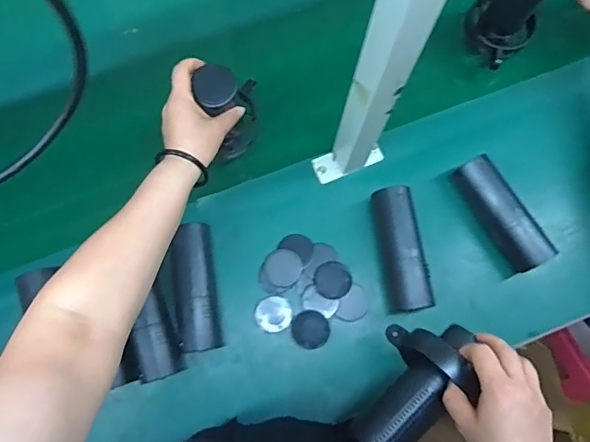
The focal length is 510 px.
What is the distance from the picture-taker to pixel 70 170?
31.82 inches

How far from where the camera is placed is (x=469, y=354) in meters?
0.484

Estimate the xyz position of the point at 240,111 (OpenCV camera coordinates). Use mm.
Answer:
(-66, -132, 600)

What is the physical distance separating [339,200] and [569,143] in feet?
1.226

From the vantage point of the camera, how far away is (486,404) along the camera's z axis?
0.449m

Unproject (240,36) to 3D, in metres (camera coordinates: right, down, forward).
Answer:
(-0.094, -0.317, 0.856)

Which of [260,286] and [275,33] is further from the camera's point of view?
[275,33]

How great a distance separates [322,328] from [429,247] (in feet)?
0.594

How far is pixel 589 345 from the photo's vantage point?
1.365 m

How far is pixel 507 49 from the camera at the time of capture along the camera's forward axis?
759 millimetres

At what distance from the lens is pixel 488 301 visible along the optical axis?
68.7cm

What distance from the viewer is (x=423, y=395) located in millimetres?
509

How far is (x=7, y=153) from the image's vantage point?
77.9cm

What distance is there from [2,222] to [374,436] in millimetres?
636

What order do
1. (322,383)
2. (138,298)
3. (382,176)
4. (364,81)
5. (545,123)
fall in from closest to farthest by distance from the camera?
(138,298) → (364,81) → (322,383) → (382,176) → (545,123)

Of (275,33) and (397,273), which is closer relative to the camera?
(397,273)

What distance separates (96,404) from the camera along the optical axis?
38.0cm

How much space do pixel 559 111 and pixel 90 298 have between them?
734 millimetres

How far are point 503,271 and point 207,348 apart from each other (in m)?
0.411

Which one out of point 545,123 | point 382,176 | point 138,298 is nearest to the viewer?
point 138,298

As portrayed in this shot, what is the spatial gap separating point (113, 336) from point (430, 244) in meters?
0.442

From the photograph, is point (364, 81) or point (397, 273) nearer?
point (364, 81)

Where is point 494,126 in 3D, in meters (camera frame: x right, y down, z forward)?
(0.298, -0.143, 0.771)
